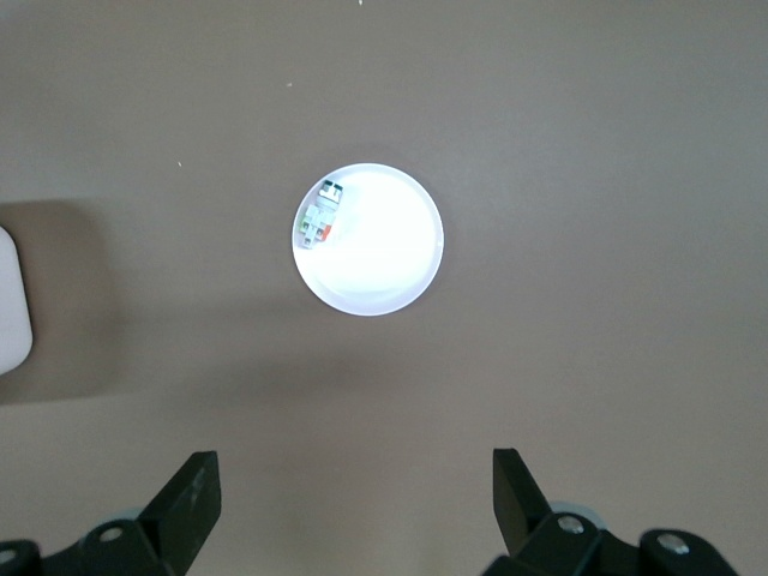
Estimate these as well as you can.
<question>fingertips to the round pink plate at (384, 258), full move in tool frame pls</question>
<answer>Right by 1.2 cm, up by 5.0 cm, forward by 42.9 cm.</answer>
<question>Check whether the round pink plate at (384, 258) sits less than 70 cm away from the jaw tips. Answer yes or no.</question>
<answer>Yes.</answer>
